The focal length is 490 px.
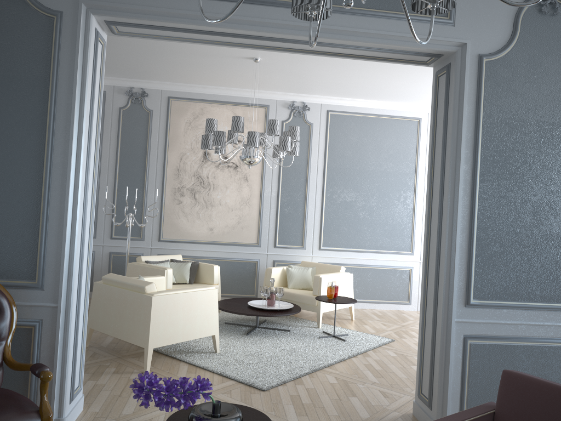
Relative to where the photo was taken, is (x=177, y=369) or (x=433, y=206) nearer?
(x=433, y=206)

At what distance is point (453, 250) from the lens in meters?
2.75

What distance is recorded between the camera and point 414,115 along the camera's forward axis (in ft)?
21.4

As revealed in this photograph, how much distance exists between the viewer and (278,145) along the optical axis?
17.1 ft

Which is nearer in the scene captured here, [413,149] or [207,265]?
[207,265]

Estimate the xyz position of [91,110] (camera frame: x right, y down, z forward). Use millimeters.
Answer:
(-1021, -493, 2619)

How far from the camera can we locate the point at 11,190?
2487 mm

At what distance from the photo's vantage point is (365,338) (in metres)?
4.81

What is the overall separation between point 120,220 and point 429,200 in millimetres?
4256

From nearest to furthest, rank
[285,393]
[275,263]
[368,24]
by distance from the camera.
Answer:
[368,24], [285,393], [275,263]

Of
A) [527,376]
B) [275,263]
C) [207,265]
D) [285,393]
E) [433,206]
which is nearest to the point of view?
[527,376]

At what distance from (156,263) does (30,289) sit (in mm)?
2986

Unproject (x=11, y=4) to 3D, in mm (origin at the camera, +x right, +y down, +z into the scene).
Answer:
(-1382, -1017, 2498)

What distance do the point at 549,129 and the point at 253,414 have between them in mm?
2273

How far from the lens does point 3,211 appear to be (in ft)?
8.14

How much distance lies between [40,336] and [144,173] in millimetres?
3799

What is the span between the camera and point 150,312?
353 centimetres

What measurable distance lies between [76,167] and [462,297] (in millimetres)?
2224

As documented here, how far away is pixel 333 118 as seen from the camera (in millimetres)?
6400

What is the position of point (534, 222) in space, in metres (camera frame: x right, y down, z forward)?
(1.47, 0.12, 2.80)

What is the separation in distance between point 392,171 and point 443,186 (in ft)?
12.2

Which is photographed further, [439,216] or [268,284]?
[268,284]

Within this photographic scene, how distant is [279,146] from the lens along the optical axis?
4.60 metres
